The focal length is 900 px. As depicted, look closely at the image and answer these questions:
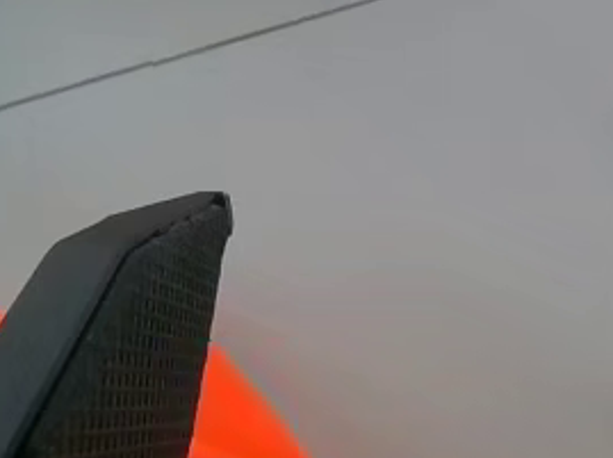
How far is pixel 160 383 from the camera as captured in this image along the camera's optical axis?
0.276 ft

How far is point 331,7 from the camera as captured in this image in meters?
0.314

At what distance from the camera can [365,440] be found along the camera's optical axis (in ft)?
0.638

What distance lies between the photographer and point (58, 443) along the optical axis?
6.6 cm

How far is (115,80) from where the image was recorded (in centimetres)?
27.9

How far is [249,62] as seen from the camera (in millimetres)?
289

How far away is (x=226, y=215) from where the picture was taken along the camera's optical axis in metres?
0.104

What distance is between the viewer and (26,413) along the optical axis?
0.065 metres

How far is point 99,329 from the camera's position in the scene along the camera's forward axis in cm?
7.2

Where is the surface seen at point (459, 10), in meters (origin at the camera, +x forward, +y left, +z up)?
(0.316, -0.055, 0.079)
